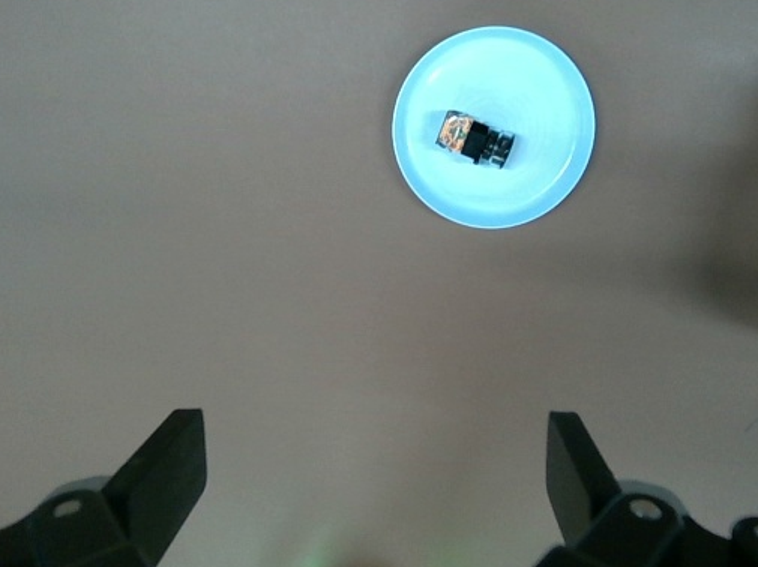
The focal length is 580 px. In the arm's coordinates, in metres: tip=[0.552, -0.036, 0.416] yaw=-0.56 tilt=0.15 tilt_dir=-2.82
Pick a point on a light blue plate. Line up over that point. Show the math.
Light blue plate: at (503, 75)
Spot straight below the gripper: (442, 202)
Offset right in the image ≈ 0.057 m
Offset up in the image ≈ 0.120 m
Image right, in the arm's axes = (cos(yaw), sin(yaw)) = (cos(-0.56), sin(-0.56)) = (0.847, -0.531)
Image up, in the arm's axes = (-sin(yaw), cos(yaw)) = (0.531, 0.847)
Move = offset right × image right + offset up × image up = 0.057 × (0.847, -0.531) + 0.120 × (0.531, 0.847) = (0.112, 0.071) m
Target = tip + move = (0.552, -0.036) + (0.112, 0.071) = (0.664, 0.035) m
Length of the move = √(0.112² + 0.071²) = 0.133 m
Lined up already (within 0.02 m)? 0.133 ≥ 0.02, so no
